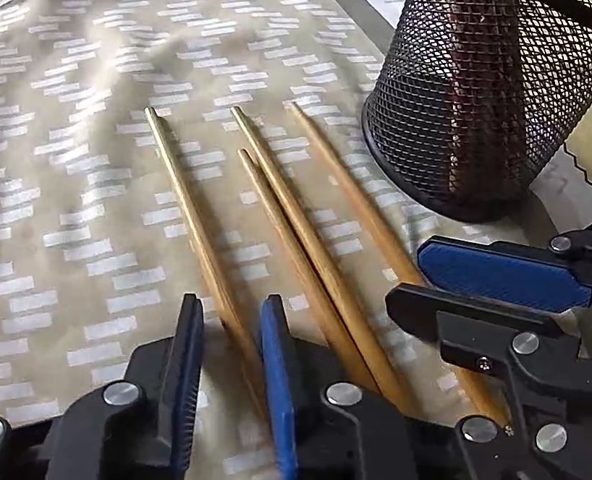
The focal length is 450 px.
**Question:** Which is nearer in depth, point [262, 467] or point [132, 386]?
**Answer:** Point [132, 386]

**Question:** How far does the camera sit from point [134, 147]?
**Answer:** 15.6cm

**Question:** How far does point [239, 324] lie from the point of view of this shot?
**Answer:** 13.0cm

